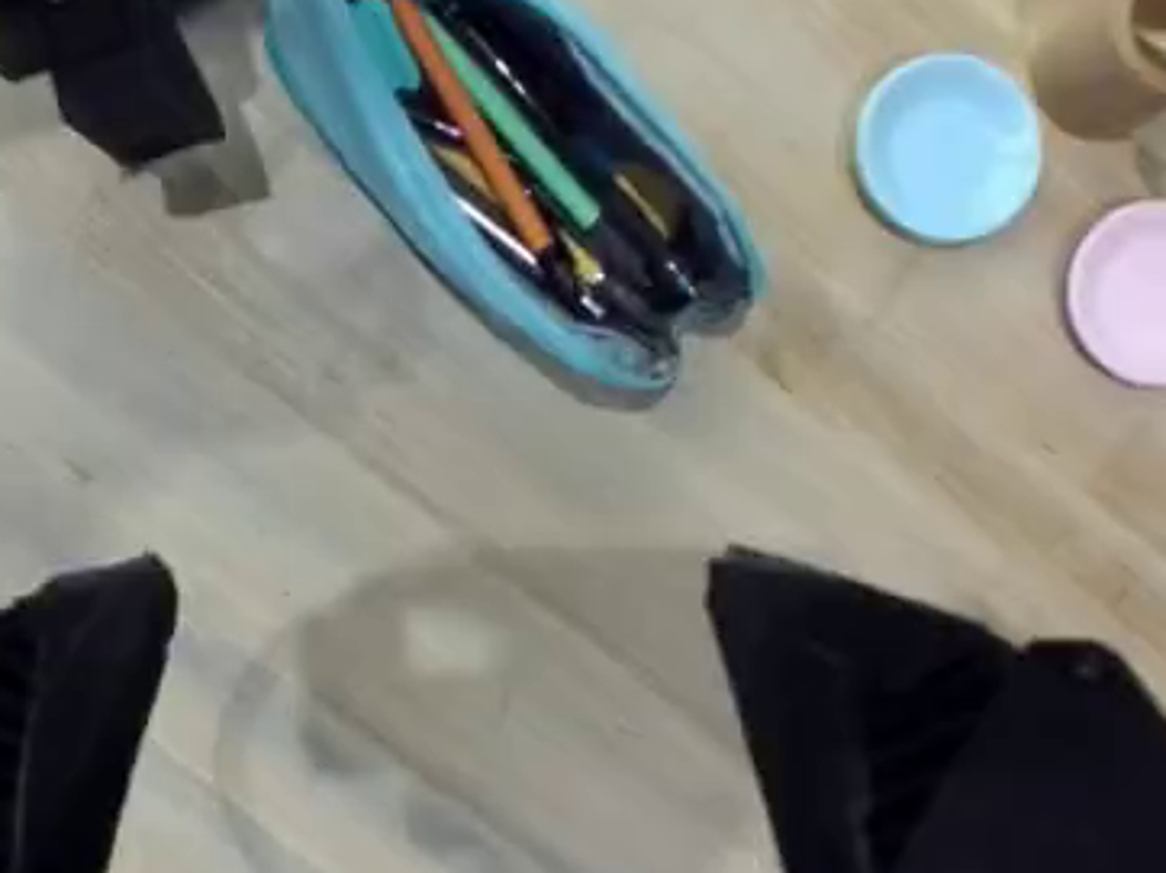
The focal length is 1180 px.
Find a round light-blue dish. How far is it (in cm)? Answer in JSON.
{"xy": [948, 149], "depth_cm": 49.9}
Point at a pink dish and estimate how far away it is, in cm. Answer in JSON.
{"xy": [1157, 288], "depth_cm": 50.5}
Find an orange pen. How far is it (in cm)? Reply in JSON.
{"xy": [468, 117], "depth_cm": 45.7}
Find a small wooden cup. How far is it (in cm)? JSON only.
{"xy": [1145, 33], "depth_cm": 46.8}
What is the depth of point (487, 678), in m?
0.500
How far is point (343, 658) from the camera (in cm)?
49.8
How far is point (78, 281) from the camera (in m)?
0.494
